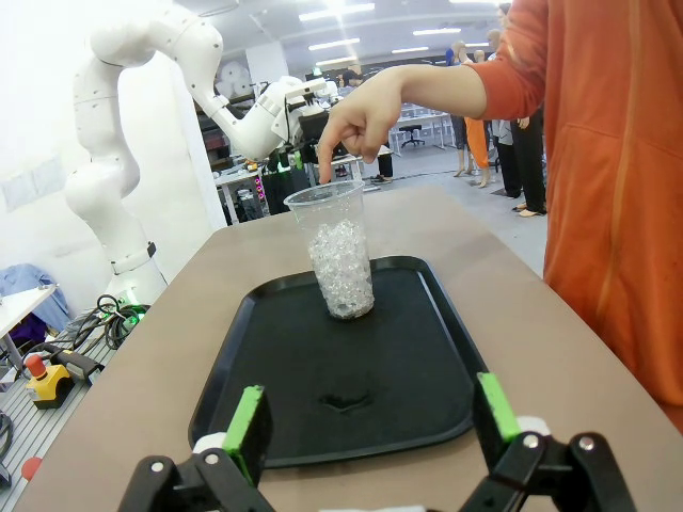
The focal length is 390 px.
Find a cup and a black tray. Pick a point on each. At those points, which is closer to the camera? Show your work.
Cup: pixel (328, 210), depth ≈ 37.5 cm
Black tray: pixel (378, 383), depth ≈ 32.6 cm
Compare the depths: 32.6 < 37.5
Answer: black tray
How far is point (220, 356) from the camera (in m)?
0.40
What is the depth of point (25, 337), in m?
1.79
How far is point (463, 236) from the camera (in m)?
0.58
